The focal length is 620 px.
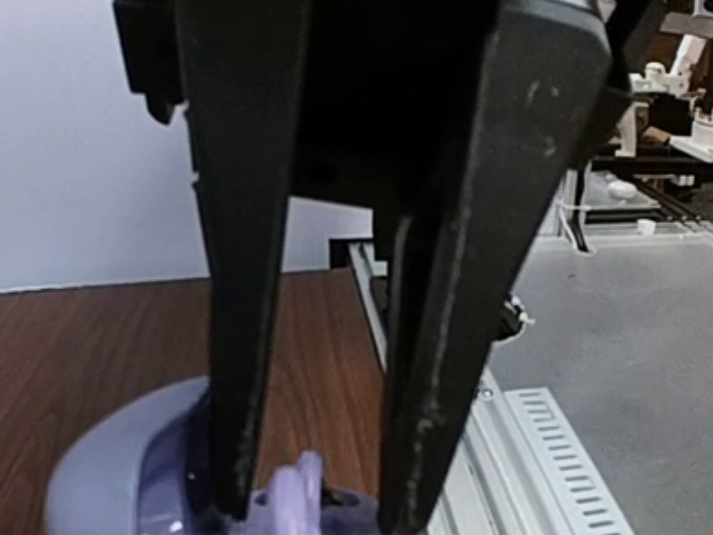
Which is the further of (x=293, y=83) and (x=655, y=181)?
(x=655, y=181)

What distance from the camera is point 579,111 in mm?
83

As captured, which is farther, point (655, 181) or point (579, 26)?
point (655, 181)

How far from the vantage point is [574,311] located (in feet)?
2.00

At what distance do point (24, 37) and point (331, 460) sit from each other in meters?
0.59

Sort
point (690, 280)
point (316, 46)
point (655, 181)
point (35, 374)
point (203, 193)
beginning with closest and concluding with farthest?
point (203, 193) < point (316, 46) < point (35, 374) < point (690, 280) < point (655, 181)

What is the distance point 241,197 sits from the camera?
7.6 centimetres

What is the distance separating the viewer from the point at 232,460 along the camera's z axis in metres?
0.07

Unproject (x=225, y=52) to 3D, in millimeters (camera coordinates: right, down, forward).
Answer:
(-17, -29, 77)

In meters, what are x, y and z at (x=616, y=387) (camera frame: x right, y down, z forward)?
(0.221, 0.098, 0.486)

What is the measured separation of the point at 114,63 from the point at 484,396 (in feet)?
1.76

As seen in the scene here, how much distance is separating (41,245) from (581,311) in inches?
25.54

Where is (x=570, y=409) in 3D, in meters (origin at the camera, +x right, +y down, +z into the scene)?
(0.171, 0.110, 0.463)

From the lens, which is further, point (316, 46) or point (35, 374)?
point (35, 374)

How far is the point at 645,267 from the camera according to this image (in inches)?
27.89

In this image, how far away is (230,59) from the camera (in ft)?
0.25

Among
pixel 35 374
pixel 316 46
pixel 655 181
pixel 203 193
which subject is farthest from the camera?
pixel 655 181

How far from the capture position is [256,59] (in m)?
0.08

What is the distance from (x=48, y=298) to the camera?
0.66 m

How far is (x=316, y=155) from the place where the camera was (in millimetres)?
126

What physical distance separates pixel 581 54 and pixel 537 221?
2.6 cm

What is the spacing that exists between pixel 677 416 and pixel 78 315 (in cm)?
59.2
